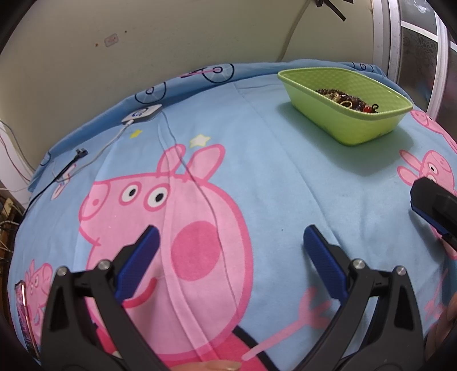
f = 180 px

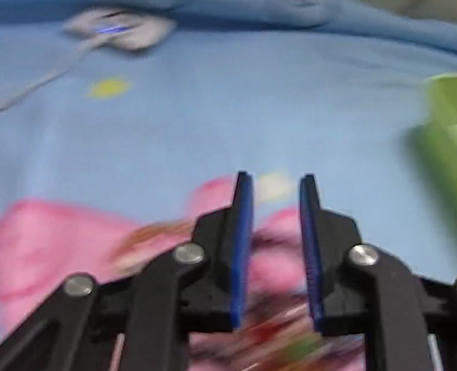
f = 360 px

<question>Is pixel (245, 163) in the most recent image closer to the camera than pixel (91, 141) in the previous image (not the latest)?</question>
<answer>Yep</answer>
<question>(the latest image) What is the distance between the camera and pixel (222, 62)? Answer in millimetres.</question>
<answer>309</answer>
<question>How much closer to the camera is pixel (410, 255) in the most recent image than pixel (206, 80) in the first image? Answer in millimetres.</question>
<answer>103</answer>
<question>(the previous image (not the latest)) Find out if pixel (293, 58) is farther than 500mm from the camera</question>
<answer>Nope</answer>
